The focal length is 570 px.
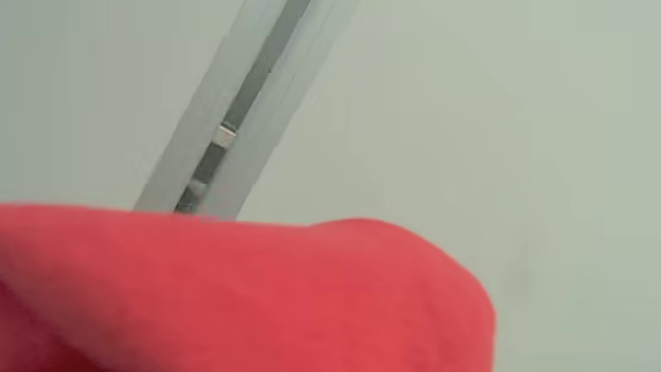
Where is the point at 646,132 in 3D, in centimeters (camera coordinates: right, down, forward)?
(43.4, -7.5, 74.5)

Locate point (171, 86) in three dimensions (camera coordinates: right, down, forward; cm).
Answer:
(-13.9, -8.7, 52.3)

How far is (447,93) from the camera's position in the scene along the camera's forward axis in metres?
0.62

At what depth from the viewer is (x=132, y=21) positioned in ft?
1.64

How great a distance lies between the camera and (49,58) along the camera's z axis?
1.585 feet

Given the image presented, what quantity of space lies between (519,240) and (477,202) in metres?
0.09

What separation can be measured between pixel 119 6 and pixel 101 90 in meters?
0.07

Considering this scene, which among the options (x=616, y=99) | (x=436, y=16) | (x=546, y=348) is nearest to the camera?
(x=436, y=16)

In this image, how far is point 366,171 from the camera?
60.6cm

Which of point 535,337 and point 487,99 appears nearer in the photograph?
point 487,99

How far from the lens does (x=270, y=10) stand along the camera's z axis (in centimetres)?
53.5

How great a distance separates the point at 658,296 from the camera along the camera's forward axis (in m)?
0.85

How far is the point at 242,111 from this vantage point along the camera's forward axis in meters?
0.55

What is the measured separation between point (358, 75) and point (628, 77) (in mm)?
380

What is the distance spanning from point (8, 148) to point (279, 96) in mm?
232

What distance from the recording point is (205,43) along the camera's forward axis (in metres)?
0.52

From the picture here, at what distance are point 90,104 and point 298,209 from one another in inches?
8.33

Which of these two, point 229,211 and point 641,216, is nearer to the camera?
point 229,211

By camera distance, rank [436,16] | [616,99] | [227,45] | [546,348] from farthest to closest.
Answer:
1. [546,348]
2. [616,99]
3. [436,16]
4. [227,45]

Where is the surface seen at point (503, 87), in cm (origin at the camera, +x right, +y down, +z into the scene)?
(19.8, -11.3, 64.2)

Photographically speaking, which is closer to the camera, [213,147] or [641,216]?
[213,147]

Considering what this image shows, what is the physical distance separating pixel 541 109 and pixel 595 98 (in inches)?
3.43

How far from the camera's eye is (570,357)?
0.81 meters
